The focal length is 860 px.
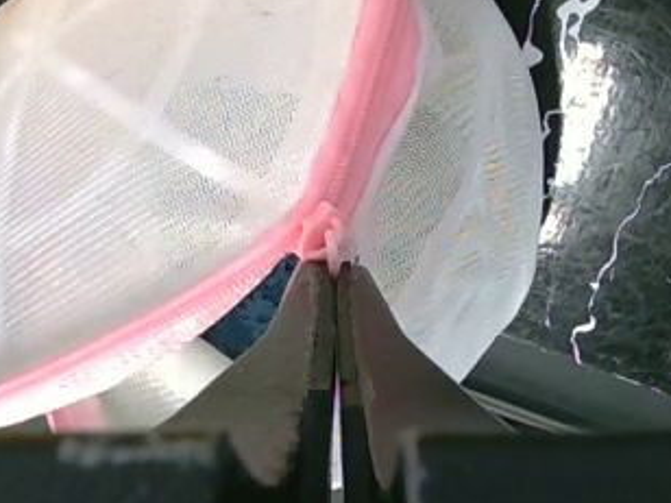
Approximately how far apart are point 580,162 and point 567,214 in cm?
1.9

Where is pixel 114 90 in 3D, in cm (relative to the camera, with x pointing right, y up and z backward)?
(-4.4, 3.2, -16.9)

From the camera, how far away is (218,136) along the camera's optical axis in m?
0.154

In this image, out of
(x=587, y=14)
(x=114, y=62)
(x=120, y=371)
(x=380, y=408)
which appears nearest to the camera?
(x=380, y=408)

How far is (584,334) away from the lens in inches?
11.79

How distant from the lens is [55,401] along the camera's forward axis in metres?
0.159

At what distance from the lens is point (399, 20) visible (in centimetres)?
14.8

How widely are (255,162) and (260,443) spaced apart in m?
0.079

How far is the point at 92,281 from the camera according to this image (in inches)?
6.31

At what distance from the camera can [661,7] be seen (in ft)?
0.790

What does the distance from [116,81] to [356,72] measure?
5.5 centimetres

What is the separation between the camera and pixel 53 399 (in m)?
0.158

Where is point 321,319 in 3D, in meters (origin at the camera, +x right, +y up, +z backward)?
(-0.002, -0.009, -0.116)

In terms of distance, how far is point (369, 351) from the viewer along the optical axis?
10.3 cm

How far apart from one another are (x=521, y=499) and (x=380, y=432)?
47mm

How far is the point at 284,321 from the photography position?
11.5 cm

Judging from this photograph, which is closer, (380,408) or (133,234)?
(380,408)

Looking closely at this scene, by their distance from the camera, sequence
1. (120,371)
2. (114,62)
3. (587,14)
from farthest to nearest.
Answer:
(587,14) > (114,62) > (120,371)

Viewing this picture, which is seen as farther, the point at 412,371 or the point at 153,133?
the point at 153,133

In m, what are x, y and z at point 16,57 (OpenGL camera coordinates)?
(-0.071, 0.043, -0.186)

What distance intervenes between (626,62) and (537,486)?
0.241 meters

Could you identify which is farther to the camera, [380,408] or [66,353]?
[66,353]
